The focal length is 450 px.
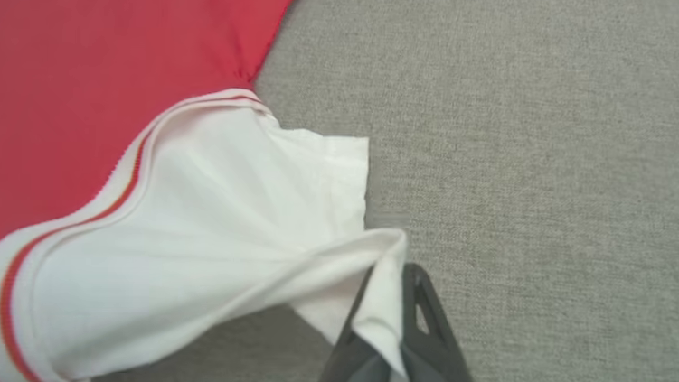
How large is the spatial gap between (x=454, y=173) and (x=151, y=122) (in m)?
0.120

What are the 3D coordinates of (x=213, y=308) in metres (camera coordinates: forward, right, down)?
(0.120, -0.034, 0.032)

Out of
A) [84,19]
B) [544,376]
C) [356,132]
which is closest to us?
[544,376]

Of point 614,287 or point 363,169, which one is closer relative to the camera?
point 614,287

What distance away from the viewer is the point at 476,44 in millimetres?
227

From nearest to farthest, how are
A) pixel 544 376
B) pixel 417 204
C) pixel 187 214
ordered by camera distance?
pixel 544 376 < pixel 187 214 < pixel 417 204

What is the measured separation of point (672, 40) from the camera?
0.222 metres

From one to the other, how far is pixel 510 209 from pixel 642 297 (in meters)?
0.052

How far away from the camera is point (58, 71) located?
9.12 inches

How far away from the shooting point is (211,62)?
0.736 ft

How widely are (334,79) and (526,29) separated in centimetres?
10.7

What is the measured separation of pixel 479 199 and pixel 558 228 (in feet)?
0.098

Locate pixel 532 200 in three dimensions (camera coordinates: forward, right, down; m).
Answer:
(0.162, 0.073, 0.004)

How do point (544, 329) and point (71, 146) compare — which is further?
point (71, 146)

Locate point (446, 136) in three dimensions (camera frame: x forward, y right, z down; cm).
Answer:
(18.6, 4.5, -2.3)

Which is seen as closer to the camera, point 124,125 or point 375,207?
point 375,207

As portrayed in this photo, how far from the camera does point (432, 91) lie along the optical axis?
0.206 metres

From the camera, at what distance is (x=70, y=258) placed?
133 mm

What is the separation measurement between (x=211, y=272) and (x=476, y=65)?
0.526 ft

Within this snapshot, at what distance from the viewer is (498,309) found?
0.137 meters

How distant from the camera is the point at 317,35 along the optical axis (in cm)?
24.3

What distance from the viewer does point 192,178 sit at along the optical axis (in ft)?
0.499

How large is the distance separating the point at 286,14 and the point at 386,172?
0.430 feet
